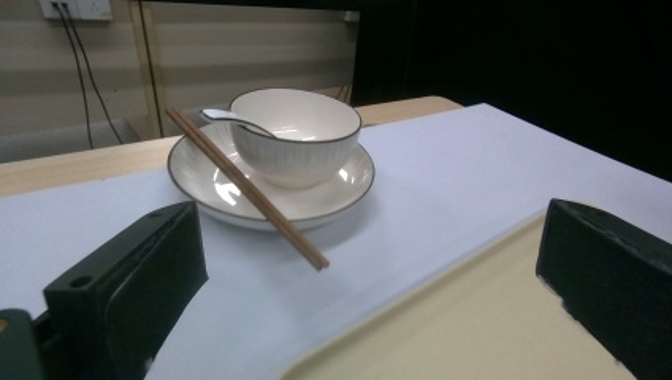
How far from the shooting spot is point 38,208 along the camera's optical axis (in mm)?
260

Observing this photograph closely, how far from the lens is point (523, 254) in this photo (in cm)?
29.5

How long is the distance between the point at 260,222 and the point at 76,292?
0.642ft

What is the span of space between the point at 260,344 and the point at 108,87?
1.31 metres

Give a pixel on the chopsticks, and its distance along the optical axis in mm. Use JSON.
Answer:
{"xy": [246, 190], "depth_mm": 255}

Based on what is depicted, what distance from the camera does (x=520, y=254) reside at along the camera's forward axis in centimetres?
29.4

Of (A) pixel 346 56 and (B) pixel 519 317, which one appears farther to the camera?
(A) pixel 346 56

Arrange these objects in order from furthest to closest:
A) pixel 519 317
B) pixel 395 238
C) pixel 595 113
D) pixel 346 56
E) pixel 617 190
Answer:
1. pixel 346 56
2. pixel 595 113
3. pixel 617 190
4. pixel 395 238
5. pixel 519 317

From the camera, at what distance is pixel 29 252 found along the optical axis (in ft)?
0.74

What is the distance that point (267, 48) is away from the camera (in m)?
1.49

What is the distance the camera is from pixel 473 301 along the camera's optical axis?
243mm

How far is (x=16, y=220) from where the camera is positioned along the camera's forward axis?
246mm

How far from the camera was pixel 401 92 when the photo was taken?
1328 mm

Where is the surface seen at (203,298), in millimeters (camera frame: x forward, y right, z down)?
(218, -84, 69)

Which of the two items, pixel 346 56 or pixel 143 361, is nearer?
pixel 143 361

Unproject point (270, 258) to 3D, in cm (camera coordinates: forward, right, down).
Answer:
(25.4, -4.9, 5.1)

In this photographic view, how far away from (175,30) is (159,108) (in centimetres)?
29.7

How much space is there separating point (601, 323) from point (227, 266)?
21.7 centimetres
